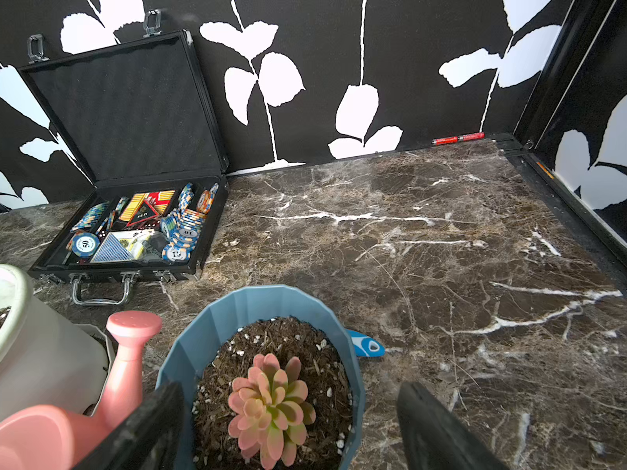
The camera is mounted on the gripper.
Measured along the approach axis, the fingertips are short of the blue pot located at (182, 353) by 0.077 metres.
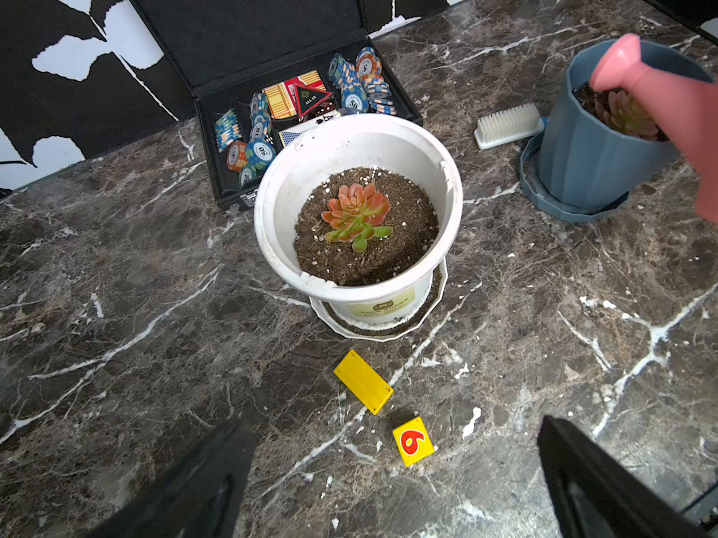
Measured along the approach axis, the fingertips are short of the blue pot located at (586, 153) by 0.246 metres.
